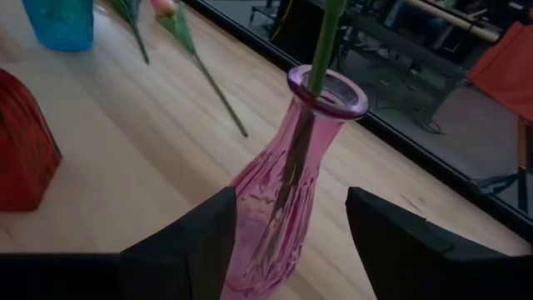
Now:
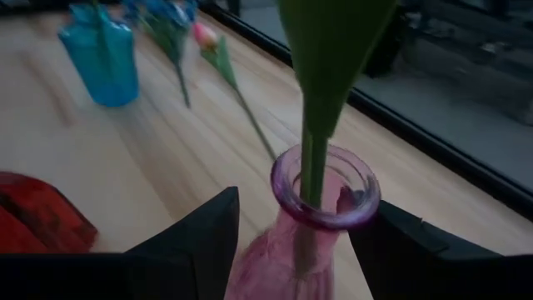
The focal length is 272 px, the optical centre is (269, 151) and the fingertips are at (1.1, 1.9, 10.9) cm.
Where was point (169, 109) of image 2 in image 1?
[127, 62]
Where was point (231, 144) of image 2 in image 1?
[192, 98]
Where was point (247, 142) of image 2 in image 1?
[205, 97]
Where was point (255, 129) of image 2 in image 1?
[213, 87]
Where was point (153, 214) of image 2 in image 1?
[122, 150]
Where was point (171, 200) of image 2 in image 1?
[141, 142]
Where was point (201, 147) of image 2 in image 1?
[164, 98]
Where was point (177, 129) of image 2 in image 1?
[138, 80]
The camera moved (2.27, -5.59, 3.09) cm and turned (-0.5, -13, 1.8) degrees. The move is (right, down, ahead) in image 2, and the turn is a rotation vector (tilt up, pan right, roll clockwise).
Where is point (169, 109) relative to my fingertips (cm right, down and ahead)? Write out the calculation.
In image 1: (127, 62)
Lens distortion: small
Corrected for the turn = (127, 62) rotated by (0.5, 13, -1.8) degrees = (196, 70)
Shift in y = 70 - 109 = -39 px
Pixels from centre = 70 - 151 = -81 px
Depth = (focal length * move down - pixels from centre * move ahead) / shift = (272 * (-5.59) - (-81) * 3.09) / (-39) = (-1520.48 - (-250.29)) / (-39) = -1270.19 / (-39) = 32.6 cm
Right of the camera = (x - centre x) * depth / focal length = (169 - 269) * 32.6 / 272 = -12.0 cm
Down from the camera = (y - centre y) * depth / focal length = (109 - 151) * 32.6 / 272 = -5.0 cm
From the fingertips = (right, down, depth) - fingertips = (-12.0, -5.0, 32.6) - (1.1, 1.9, 10.9) = (-13.1, -6.9, 21.7) cm
Is that point where the fingertips would close? no
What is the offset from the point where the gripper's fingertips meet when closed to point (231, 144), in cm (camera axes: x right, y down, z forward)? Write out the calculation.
In image 1: (192, 98)
Lens distortion: small
Corrected for the turn = (192, 98) rotated by (0.5, 13, -1.8) degrees = (254, 99)
Shift in y = 99 - 144 = -45 px
Pixels from centre = 99 - 151 = -52 px
Depth = (focal length * move down - pixels from centre * move ahead) / shift = (272 * (-5.59) - (-52) * 3.09) / (-45) = (-1520.48 - (-160.68)) / (-45) = -1359.8 / (-45) = 30.2 cm
Right of the camera = (x - centre x) * depth / focal length = (231 - 269) * 30.2 / 272 = -4.2 cm
Down from the camera = (y - centre y) * depth / focal length = (144 - 151) * 30.2 / 272 = -0.8 cm
From the fingertips = (right, down, depth) - fingertips = (-4.2, -0.8, 30.2) - (1.1, 1.9, 10.9) = (-5.3, -2.7, 19.3) cm
Is that point where the fingertips would close? no
